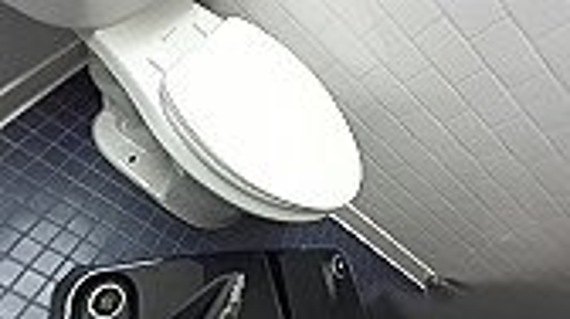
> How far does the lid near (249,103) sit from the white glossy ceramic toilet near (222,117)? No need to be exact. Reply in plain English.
Roughly 3 in in a straight line.
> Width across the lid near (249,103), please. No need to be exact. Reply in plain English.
Maybe 16 in.
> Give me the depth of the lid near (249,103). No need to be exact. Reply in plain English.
It's about 22 in away.
